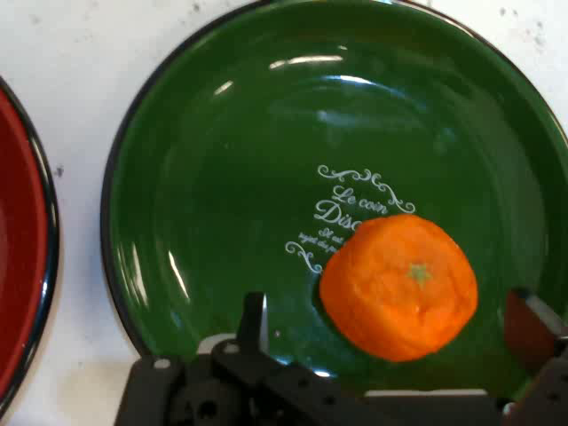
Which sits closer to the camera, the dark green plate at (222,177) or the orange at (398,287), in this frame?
orange
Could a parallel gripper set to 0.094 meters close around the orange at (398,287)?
yes
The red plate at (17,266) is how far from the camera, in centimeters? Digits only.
23.3
